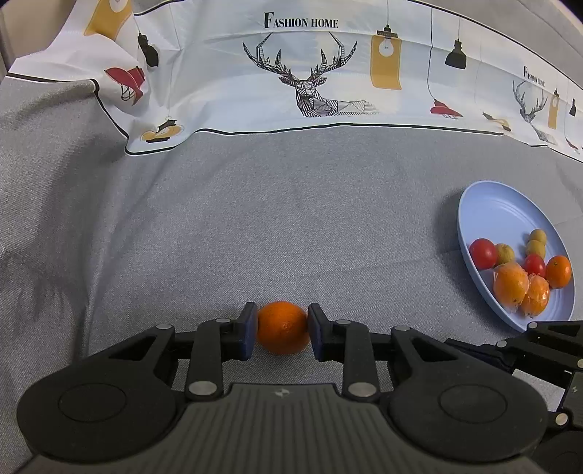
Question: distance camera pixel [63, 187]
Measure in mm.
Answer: Roughly 157 mm.

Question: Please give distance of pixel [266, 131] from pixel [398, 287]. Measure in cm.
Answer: Approximately 24.5 cm.

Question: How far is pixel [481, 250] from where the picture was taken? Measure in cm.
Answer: About 20.7 cm from the camera.

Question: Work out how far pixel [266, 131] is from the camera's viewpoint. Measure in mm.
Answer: 327 mm or so.

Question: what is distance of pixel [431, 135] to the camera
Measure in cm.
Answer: Around 34.1 cm.

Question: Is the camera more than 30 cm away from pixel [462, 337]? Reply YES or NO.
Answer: NO.

